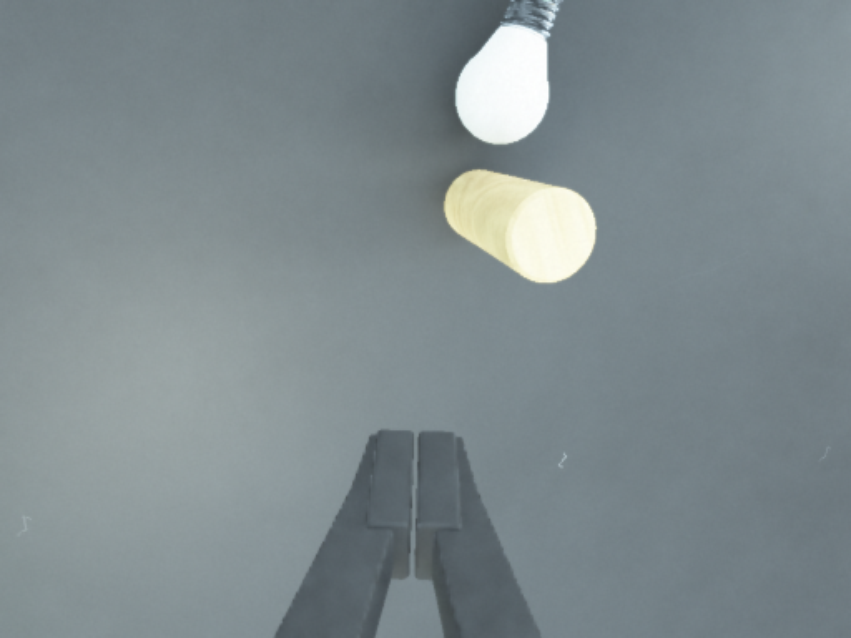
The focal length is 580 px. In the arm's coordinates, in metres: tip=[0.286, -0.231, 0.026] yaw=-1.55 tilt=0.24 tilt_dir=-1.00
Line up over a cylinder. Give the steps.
Cylinder: pixel (522, 223)
Spot straight below the gripper: (360, 303)
Gap right in the picture ≈ 0.035 m
Gap up in the picture ≈ 0.042 m
Picture right, in the arm's axes = (cos(yaw), sin(yaw)) = (cos(-1.55), sin(-1.55)) = (0.021, -1.000)
Picture up, in the arm's axes = (-sin(yaw), cos(yaw)) = (1.000, 0.021)
Move = gap right · picture right + gap up · picture up = 0.035 · (0.021, -1.000) + 0.042 · (1.000, 0.021) = (0.043, -0.034) m
Target = tip + move = (0.286, -0.231) + (0.043, -0.034) = (0.329, -0.265) m
Length of the move = √(0.043² + (-0.034)²) = 0.055 m
Lined up before the move (within 0.02 m)? 0.055 ≥ 0.02, so no
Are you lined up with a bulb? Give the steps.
Bulb: pixel (509, 75)
Spot straight below the gripper: (360, 303)
Gap right in the picture ≈ 0.043 m
Gap up in the picture ≈ 0.081 m
Picture right, in the arm's axes = (cos(yaw), sin(yaw)) = (cos(-1.55), sin(-1.55)) = (0.021, -1.000)
Picture up, in the arm's axes = (-sin(yaw), cos(yaw)) = (1.000, 0.021)
Move = gap right · picture right + gap up · picture up = 0.043 · (0.021, -1.000) + 0.081 · (1.000, 0.021) = (0.082, -0.041) m
Target = tip + move = (0.286, -0.231) + (0.082, -0.041) = (0.368, -0.272) m
Length of the move = √(0.082² + (-0.041)²) = 0.092 m
Lined up (within 0.02 m)? 0.092 ≥ 0.02, so no
